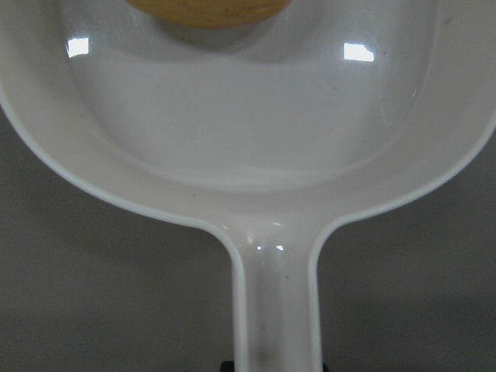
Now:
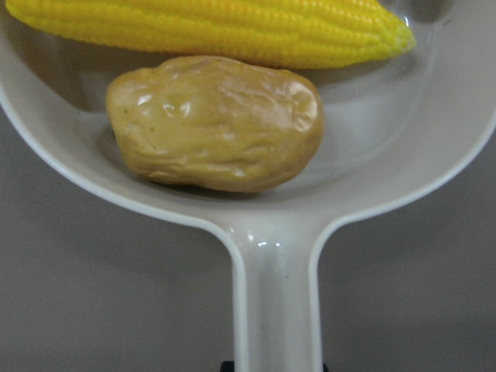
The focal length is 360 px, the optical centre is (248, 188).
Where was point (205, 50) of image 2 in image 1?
moved
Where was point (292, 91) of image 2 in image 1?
moved
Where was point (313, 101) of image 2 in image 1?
moved
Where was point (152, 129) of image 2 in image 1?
moved
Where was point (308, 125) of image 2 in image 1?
moved
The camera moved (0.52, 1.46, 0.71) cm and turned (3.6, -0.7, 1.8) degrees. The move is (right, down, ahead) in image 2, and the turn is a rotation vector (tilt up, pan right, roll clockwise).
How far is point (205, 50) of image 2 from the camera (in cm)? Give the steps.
Same point in image 1: it moved, so can't triangulate
Depth by eye ≈ 15.6 cm
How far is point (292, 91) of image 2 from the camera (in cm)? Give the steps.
Same point in image 1: it moved, so can't triangulate
Depth by eye ≈ 14.9 cm
